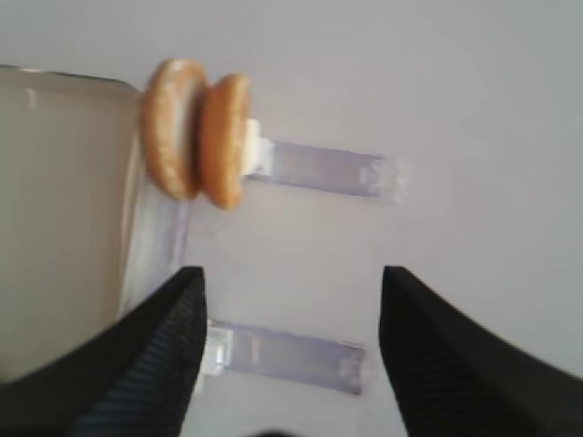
Operator: If the left and right halves of the photo were swapped, would the bun halves located at (196, 132) end up in the right half?
Robot: yes
Operator: Sweeping your eyes across from the right edge, would the tray located at (55, 228) be seen before or after the midpoint?
Robot: after
Operator: Is a rightward sweep from the image centre the one that risks meeting the bun halves located at (196, 132)?
Robot: no
